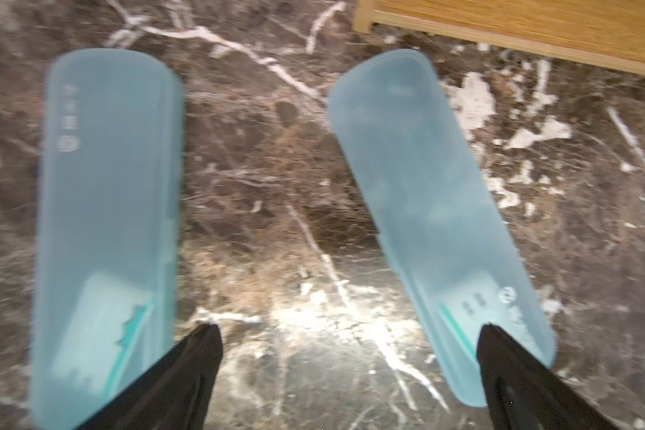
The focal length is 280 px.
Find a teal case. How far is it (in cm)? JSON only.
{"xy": [115, 97], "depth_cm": 16.7}
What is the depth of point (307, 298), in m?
0.185
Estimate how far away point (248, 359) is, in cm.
18.2
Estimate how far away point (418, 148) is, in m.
0.191
